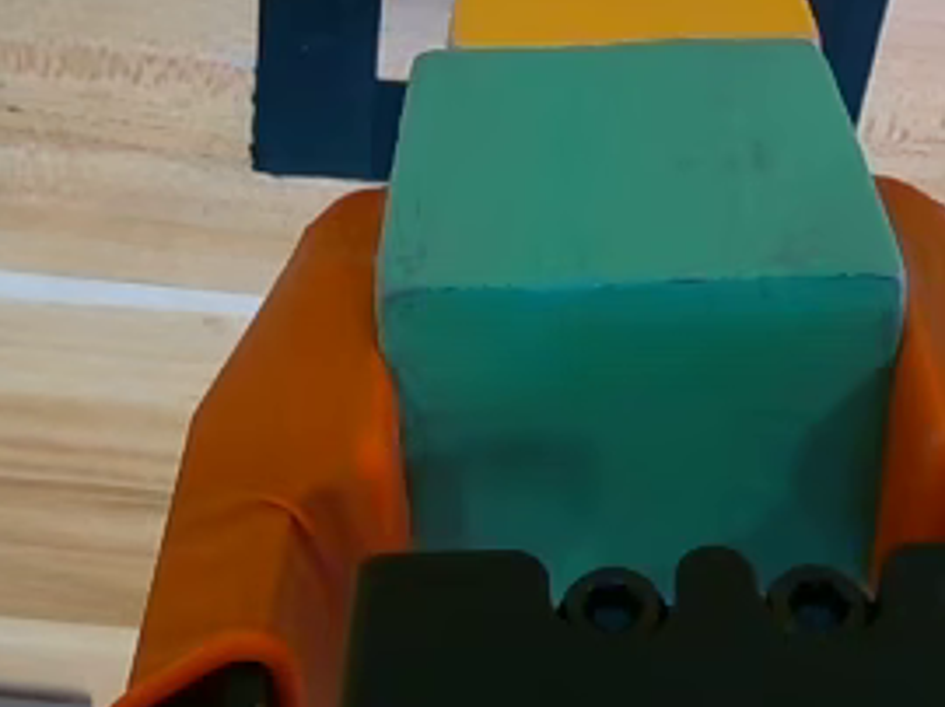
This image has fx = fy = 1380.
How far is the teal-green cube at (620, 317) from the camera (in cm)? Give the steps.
Physical size ≈ 4.1 cm
Edges: (379, 324), (900, 310)
Size in pixels = √((900 - 379)² + (324 - 310)²) = 521 px
Depth = focal length × physical size / size in pixels = 1380 × 4.1 / 521 = 10.9 cm
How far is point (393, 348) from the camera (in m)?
0.11
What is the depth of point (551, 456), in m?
0.12
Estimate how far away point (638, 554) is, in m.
0.12
